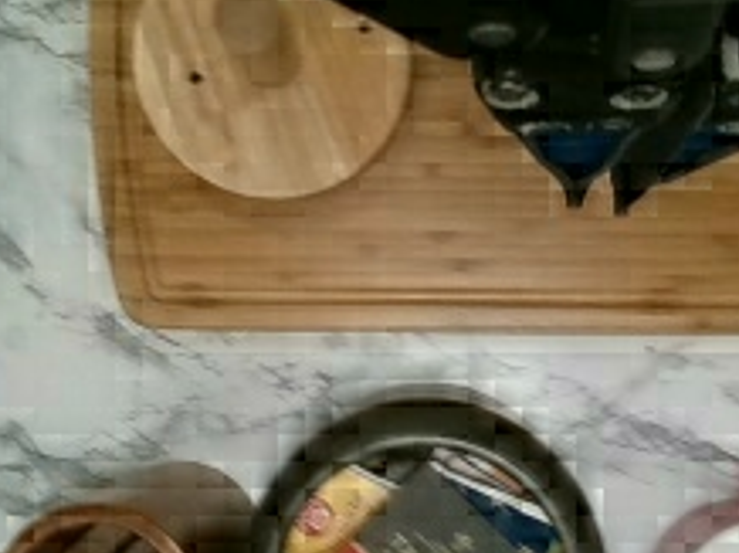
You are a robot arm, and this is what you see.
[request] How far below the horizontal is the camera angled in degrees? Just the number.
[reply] 86
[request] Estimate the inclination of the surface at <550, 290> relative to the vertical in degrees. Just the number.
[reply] 85
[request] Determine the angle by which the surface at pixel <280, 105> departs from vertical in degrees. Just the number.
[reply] 89
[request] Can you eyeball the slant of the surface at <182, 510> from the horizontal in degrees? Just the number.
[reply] 90
